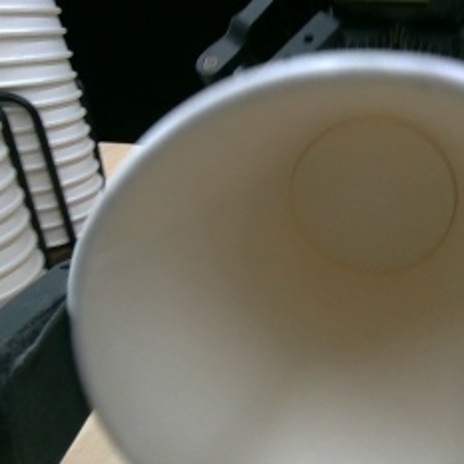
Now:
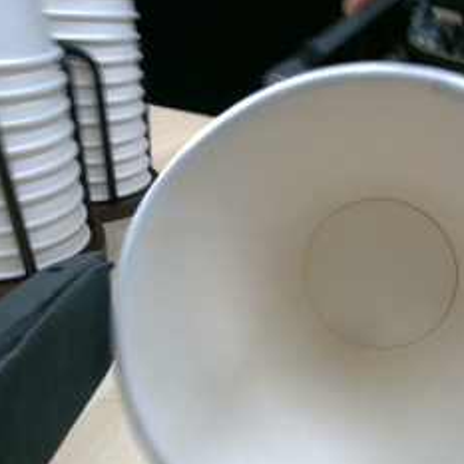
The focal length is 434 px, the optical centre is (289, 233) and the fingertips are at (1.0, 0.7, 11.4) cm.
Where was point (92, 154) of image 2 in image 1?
[42, 199]
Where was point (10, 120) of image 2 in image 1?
out of view
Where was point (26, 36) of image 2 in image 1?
out of view
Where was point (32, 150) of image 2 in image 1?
out of view
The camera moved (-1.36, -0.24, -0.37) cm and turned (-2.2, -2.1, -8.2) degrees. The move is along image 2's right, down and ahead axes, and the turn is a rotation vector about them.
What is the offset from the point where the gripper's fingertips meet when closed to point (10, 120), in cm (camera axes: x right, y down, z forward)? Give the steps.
Same point in image 1: out of view, so can't triangulate
Depth ≈ 21.4 cm
Right of the camera = (x − centre x) × depth ÷ focal length = (10 − 289) × 21.4 ÷ 434 = -13.8 cm
Down from the camera = (y − centre y) × depth ÷ focal length = (120 − 233) × 21.4 ÷ 434 = -5.6 cm
From the fingertips = (right, down, depth) − fingertips = (-13.8, -5.6, 21.4) − (1.0, 0.7, 11.4) = (-14.8, -6.3, 10.0) cm
Between the fingers? no
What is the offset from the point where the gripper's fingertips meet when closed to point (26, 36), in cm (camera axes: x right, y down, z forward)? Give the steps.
Same point in image 1: out of view, so can't triangulate
Depth ≈ 21.4 cm
Right of the camera ≈ -13.1 cm
Down from the camera ≈ -9.8 cm
From the fingertips = (right, down, depth) − fingertips = (-13.1, -9.8, 21.4) − (1.0, 0.7, 11.4) = (-14.1, -10.5, 10.0) cm
Between the fingers? no
